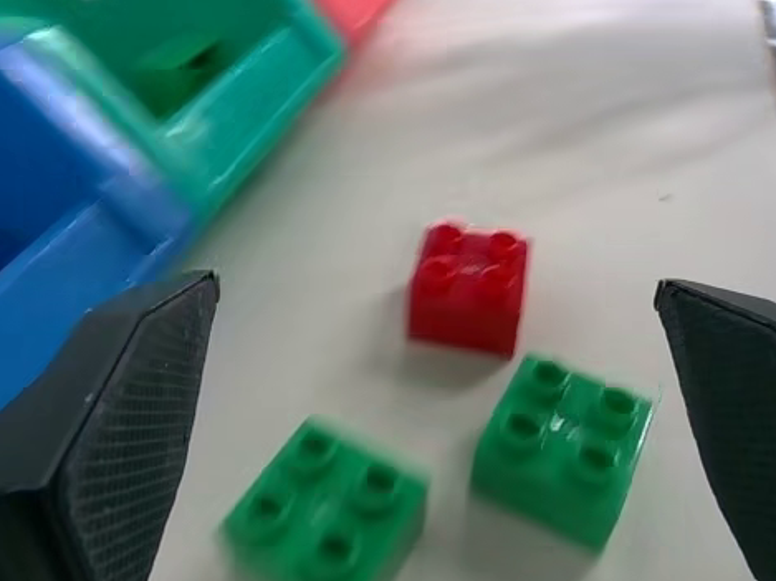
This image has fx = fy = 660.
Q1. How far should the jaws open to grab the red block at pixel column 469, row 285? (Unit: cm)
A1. 3.1

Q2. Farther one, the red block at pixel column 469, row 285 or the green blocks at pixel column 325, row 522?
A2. red block

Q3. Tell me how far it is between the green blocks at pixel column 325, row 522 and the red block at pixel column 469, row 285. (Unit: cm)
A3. 8.0

